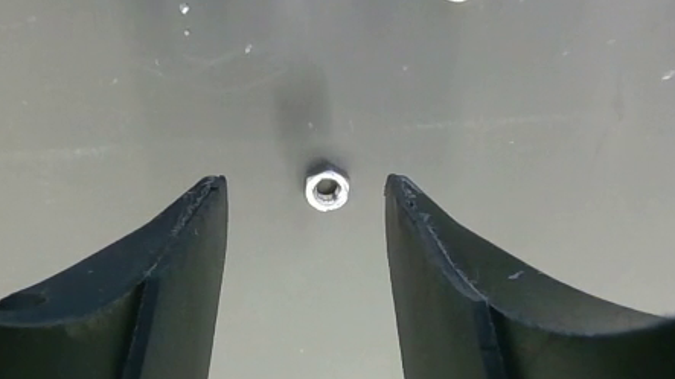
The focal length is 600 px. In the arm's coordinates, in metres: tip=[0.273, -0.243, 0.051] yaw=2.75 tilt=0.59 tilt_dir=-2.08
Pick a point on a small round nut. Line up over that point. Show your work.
Small round nut: pixel (328, 187)
Going straight down, the gripper lands at: (296, 141)
Error right in the picture: about 0.010 m
Error up in the picture: about -0.016 m
Picture right, in the arm's axes = (cos(yaw), sin(yaw)) = (cos(2.75), sin(2.75)) = (-0.924, 0.382)
Picture up, in the arm's axes = (-sin(yaw), cos(yaw)) = (-0.382, -0.924)
Move = error right * picture right + error up * picture up = 0.010 * (-0.924, 0.382) + (-0.016) * (-0.382, -0.924) = (-0.003, 0.019) m
New position = tip + move = (0.273, -0.243) + (-0.003, 0.019) = (0.270, -0.224) m
Distance to move = sqrt((-0.003)^2 + 0.019^2) = 0.019 m
Lined up before the move (within 0.02 m)? 0.019 < 0.02, so yes
